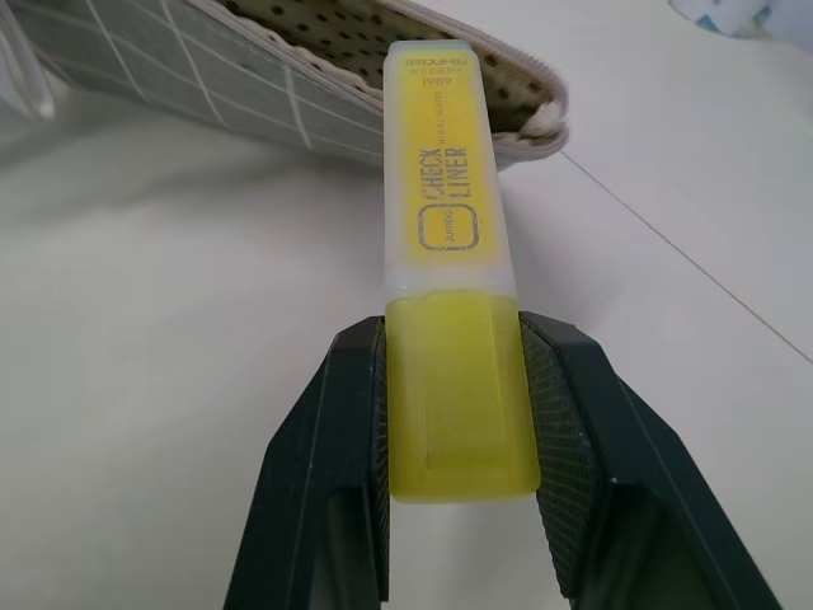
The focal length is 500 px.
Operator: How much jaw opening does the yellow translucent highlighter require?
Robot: Width-wise, the yellow translucent highlighter comes in at 2.4 centimeters.
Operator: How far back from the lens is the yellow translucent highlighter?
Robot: The yellow translucent highlighter lies at roughly 8.1 centimeters from the camera.
